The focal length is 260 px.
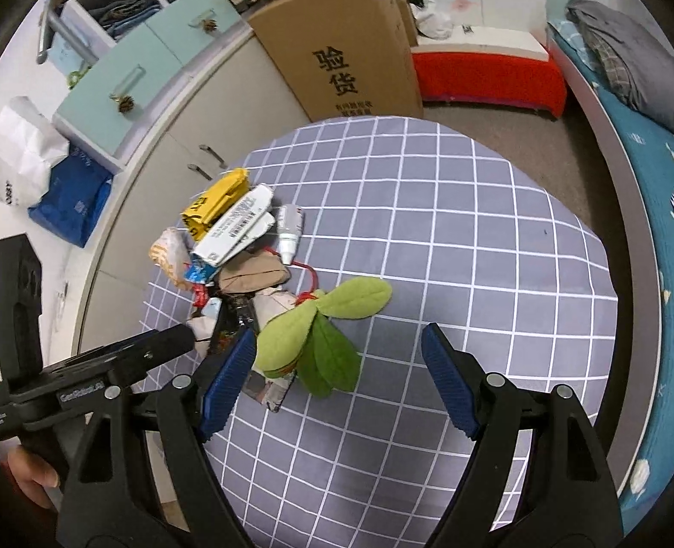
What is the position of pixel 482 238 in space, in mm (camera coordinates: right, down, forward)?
(122, -29, 197)

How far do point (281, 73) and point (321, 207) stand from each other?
2.861ft

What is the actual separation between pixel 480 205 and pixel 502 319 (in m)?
0.10

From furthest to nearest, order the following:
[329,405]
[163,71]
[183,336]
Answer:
[163,71] → [329,405] → [183,336]

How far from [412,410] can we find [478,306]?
0.09 m

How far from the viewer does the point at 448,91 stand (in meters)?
0.96

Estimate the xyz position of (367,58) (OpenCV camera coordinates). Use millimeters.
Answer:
(99, -707, 650)

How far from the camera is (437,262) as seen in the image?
0.21 m

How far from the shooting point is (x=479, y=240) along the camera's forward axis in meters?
0.20

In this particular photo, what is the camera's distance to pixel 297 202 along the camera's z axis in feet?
0.93

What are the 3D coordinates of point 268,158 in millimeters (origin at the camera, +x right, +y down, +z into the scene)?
(-95, -159, 333)

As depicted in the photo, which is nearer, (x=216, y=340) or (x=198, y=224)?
(x=216, y=340)

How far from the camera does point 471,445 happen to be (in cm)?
14.8

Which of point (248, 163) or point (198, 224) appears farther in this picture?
point (248, 163)

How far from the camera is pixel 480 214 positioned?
20.3cm

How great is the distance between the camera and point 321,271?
24.4 centimetres

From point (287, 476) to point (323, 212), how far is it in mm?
265

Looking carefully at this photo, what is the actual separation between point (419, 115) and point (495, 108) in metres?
0.49

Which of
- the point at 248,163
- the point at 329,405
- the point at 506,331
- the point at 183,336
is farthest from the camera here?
the point at 248,163

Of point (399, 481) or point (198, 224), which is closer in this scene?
point (399, 481)

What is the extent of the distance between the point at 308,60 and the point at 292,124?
29.2cm

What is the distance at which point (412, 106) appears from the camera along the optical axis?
0.83 metres

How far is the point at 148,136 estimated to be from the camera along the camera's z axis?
19.68 inches
